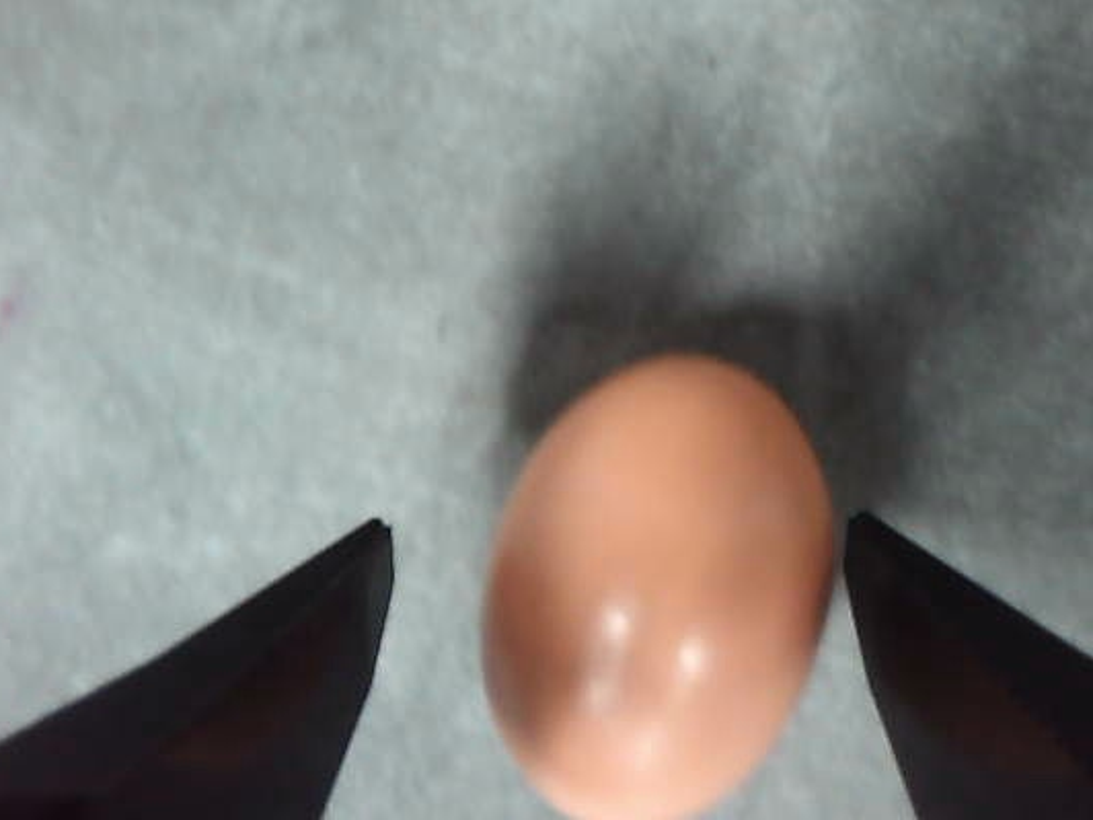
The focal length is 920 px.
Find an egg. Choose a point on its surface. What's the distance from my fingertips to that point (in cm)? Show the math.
Where the fingertips would meet: pixel (625, 546), depth: about 12.3 cm
Egg: pixel (664, 568), depth: about 10.4 cm
Ahead = object depth - fingertip depth = 10.4 - 12.3 = -1.9 cm
Right of the fingertips: about 0.4 cm
Down from the fingertips: about -0.2 cm
Distance = sqrt(ahead^2 + right^2 + down^2) = sqrt((-1.9)^2 + 0.4^2 + (-0.2)^2) = 2.0 cm
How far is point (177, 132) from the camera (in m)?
0.152
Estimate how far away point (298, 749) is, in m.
0.095
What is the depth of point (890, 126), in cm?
13.1
